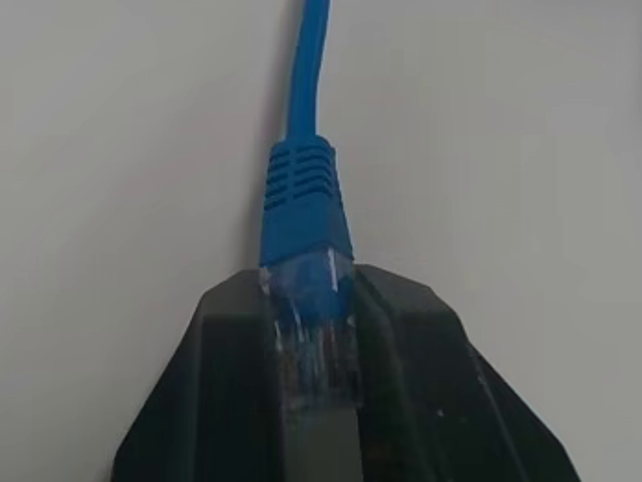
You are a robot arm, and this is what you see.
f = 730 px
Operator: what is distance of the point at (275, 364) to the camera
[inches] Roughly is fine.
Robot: About 3 in
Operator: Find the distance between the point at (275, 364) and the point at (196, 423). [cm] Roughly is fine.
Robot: About 1 cm
